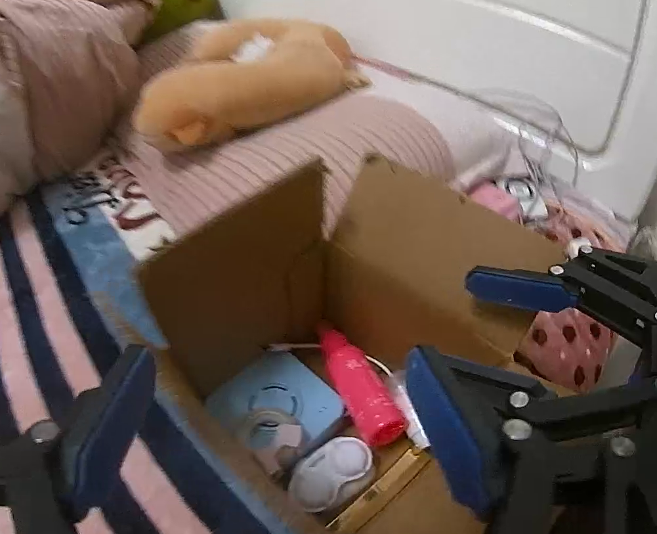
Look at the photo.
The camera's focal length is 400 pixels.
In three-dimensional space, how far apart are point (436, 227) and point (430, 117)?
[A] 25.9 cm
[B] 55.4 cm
A
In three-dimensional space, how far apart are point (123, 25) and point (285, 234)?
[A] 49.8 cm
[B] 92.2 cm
A
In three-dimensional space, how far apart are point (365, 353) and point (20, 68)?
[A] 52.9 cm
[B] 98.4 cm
A
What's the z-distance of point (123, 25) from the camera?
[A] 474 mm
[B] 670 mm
A
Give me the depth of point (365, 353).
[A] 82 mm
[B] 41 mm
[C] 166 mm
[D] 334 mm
D
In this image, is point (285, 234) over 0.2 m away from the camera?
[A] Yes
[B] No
A
